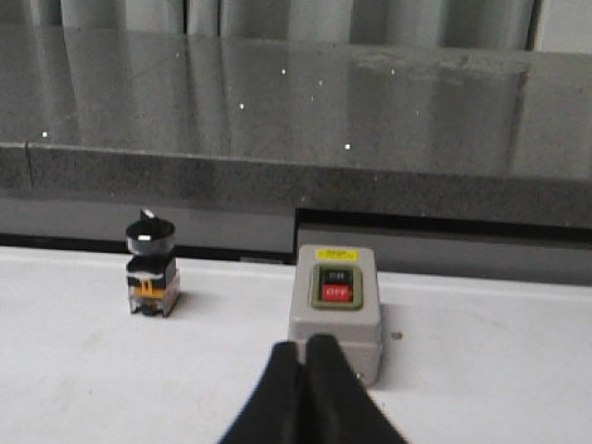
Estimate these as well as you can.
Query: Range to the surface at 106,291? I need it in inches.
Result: 19.4 inches
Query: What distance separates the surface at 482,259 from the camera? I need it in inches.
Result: 20.9 inches
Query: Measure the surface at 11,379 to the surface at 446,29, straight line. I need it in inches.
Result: 35.8 inches
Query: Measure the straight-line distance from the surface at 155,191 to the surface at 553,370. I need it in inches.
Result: 13.0 inches
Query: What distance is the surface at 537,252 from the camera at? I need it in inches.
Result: 20.5 inches
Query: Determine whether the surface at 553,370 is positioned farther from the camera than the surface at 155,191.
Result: no
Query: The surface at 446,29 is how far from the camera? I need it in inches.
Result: 42.0 inches
